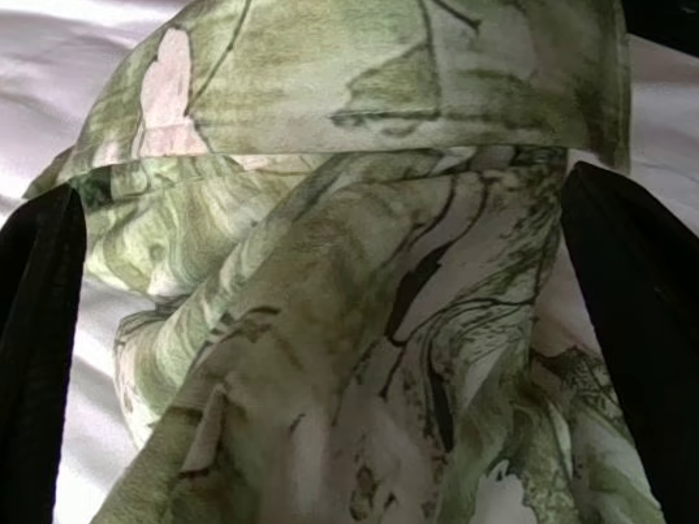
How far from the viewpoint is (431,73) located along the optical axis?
0.137 m

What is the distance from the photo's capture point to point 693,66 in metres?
0.583

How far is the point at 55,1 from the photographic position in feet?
1.737

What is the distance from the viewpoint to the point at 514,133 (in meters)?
0.139

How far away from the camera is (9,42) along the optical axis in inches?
19.91

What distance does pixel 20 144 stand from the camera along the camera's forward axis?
463mm

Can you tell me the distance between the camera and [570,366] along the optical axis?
44.7cm

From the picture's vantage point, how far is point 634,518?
1.377ft
